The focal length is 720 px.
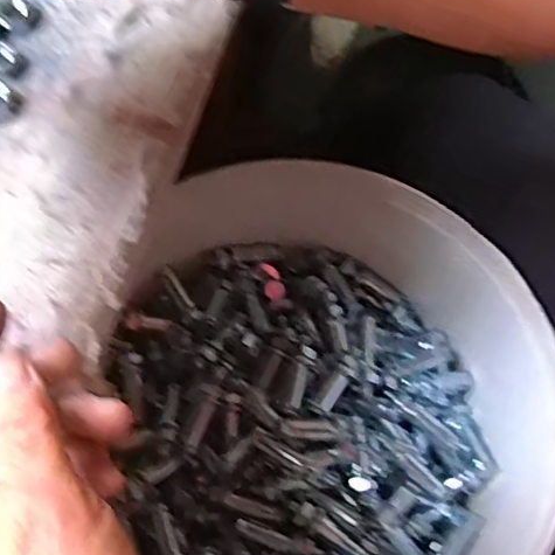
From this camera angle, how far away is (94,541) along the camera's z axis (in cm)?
16.8

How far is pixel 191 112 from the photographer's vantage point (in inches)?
12.00

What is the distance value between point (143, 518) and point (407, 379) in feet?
0.68

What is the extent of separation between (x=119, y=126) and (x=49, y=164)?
1.27 inches

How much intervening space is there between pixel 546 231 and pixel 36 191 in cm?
33.5

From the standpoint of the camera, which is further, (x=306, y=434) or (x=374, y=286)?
(x=374, y=286)

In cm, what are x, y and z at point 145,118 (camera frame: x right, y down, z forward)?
(-5.5, -6.5, 29.7)

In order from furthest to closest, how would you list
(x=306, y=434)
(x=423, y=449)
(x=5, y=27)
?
(x=423, y=449) > (x=306, y=434) > (x=5, y=27)

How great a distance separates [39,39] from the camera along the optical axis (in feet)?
1.04

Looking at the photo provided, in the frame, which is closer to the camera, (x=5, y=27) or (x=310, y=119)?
(x=5, y=27)

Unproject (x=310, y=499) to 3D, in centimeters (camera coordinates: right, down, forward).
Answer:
(2.1, 14.7, 47.2)

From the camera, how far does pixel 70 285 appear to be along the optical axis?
0.869 feet

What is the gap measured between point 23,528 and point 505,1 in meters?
0.23

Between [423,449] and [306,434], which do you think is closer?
[306,434]

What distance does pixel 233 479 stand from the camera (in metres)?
0.47

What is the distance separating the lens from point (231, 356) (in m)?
0.50

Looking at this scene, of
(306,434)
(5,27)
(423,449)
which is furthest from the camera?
(423,449)

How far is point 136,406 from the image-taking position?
491 millimetres

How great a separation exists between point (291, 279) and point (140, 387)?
141 mm

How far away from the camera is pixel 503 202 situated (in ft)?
1.60

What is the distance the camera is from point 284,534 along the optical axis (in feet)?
1.51

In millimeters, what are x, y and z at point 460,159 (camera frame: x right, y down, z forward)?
(115, -74, 490)

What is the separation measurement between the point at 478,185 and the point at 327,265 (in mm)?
119
